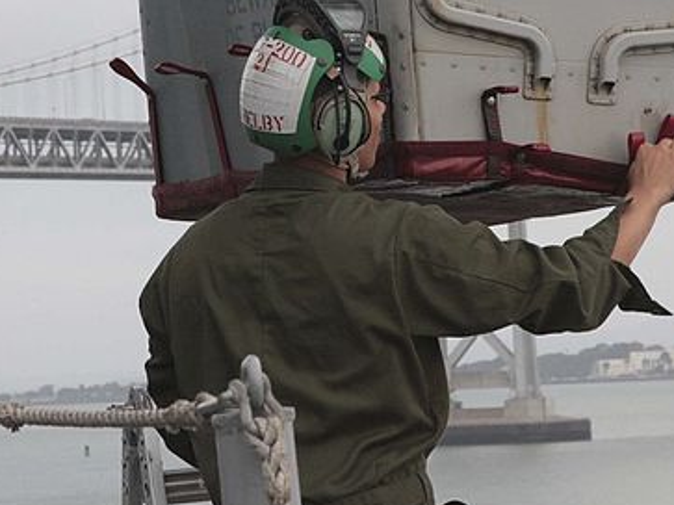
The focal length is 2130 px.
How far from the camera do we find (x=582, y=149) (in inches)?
177

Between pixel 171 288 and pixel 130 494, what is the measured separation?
1.48m

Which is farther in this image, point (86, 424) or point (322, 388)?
point (322, 388)

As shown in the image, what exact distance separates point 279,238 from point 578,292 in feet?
1.37

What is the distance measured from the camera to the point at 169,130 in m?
5.07

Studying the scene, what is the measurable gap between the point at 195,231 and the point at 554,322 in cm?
54

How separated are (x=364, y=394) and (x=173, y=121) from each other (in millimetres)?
2212

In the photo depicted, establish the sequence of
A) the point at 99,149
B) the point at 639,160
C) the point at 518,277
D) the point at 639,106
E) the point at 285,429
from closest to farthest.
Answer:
the point at 285,429 → the point at 518,277 → the point at 639,160 → the point at 639,106 → the point at 99,149

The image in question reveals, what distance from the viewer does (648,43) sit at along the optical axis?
181 inches

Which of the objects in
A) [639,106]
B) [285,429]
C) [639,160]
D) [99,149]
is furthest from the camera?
[99,149]

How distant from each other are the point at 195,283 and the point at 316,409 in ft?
0.85

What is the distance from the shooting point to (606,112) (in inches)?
178

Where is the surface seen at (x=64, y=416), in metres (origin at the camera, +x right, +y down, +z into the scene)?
(-0.33, 0.20, 2.56)

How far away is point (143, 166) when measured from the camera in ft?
204

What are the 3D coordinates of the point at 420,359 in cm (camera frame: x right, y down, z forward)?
(12, 15, 298)

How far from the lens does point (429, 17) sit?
14.4 ft

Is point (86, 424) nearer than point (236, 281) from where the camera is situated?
Yes

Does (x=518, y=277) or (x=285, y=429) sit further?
(x=518, y=277)

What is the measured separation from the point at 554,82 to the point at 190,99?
37.1 inches

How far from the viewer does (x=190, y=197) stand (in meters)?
4.93

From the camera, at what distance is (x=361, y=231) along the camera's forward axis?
2.90m

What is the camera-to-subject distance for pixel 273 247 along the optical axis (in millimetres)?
2958

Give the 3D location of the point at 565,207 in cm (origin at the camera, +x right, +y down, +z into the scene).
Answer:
(51, -10, 476)
